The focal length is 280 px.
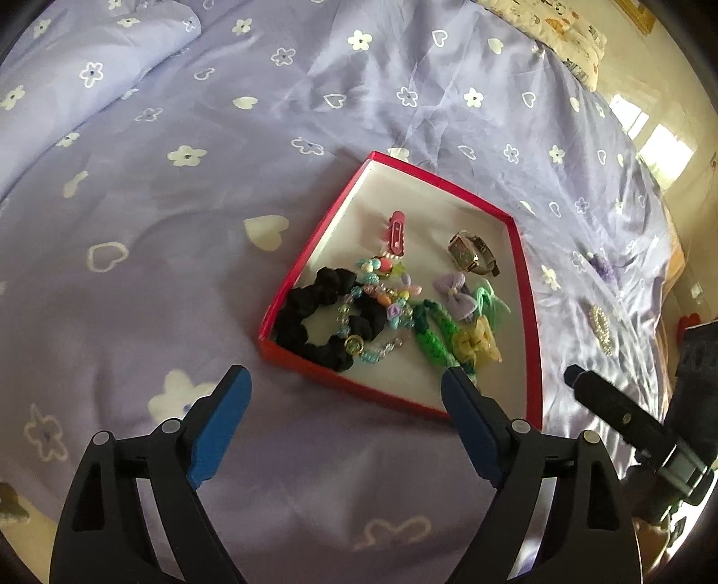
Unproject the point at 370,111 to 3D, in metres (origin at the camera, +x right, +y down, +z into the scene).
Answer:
(0.040, -0.301, 0.380)

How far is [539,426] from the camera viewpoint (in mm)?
153

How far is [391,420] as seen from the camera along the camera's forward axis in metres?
0.153

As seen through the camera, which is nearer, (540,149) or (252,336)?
(252,336)

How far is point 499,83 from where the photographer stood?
37.5 centimetres

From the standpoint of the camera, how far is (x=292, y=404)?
0.495ft

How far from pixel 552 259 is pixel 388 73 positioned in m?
0.423

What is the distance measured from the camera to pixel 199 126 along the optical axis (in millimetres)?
267

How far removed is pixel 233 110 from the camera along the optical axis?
11.79 inches

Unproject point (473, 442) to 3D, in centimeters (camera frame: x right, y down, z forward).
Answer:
(4.2, 4.8, 7.5)

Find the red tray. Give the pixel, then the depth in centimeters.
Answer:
(529, 316), 22.4 centimeters

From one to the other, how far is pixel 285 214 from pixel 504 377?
0.782 feet

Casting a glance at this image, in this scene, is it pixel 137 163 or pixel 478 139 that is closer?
pixel 137 163

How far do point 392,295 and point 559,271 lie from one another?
0.324m

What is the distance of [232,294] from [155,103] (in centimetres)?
37.4

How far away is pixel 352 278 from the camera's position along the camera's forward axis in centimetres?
20.0

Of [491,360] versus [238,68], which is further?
[238,68]

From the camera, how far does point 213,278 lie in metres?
0.180
